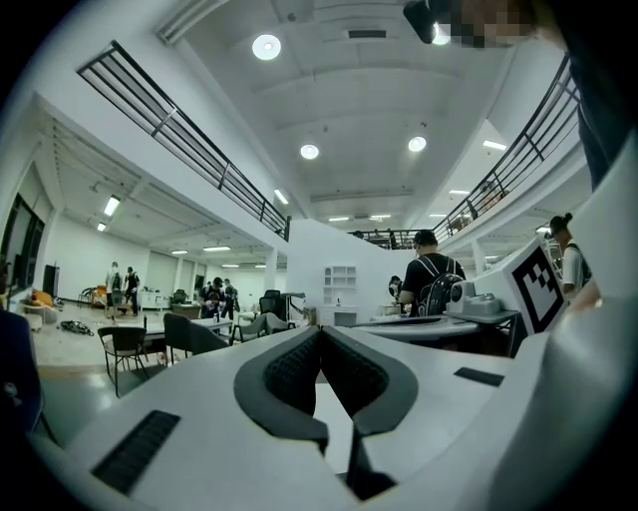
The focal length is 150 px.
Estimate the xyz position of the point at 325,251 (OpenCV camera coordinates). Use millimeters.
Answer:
(182, -48, 5194)

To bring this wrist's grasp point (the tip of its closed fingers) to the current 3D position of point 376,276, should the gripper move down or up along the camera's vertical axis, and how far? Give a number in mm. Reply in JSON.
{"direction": "down", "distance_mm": 725}

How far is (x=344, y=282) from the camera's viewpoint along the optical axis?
15.395 ft

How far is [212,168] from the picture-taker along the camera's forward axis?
7.990 ft

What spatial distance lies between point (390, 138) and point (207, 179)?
571.9 cm

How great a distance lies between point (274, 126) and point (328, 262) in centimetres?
505.7

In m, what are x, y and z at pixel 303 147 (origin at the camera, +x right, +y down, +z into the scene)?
(-0.510, -3.218, 4.058)

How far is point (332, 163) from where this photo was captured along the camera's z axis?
580.7cm

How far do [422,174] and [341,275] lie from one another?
19.821 feet

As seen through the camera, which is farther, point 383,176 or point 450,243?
point 383,176

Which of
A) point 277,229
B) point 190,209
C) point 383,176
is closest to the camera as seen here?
point 190,209

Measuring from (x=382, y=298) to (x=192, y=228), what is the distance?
5.982 metres

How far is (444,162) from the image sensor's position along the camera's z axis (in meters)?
4.240

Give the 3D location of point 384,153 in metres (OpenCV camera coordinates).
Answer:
(2.507, -3.888, 5.033)

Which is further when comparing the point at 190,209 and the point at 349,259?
the point at 349,259

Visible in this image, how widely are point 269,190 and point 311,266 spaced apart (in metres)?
3.134

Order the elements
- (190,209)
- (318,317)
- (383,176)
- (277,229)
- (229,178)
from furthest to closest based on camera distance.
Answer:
1. (383,176)
2. (277,229)
3. (318,317)
4. (229,178)
5. (190,209)

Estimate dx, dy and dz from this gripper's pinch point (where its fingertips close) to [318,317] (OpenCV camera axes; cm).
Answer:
(-6.3, 202.6, 444.4)

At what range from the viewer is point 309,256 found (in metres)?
5.277

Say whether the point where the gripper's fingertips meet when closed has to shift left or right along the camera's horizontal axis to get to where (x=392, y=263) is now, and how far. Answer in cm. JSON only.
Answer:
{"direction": "right", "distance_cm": 234.4}

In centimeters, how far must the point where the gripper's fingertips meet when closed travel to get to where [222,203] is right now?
333.5

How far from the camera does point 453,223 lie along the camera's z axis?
476.2cm

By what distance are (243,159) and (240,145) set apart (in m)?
0.402

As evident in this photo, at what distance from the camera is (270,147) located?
423.2cm

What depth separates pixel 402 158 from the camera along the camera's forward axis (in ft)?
16.719

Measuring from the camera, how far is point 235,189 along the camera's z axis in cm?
328.2

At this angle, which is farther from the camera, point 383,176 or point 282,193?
point 282,193
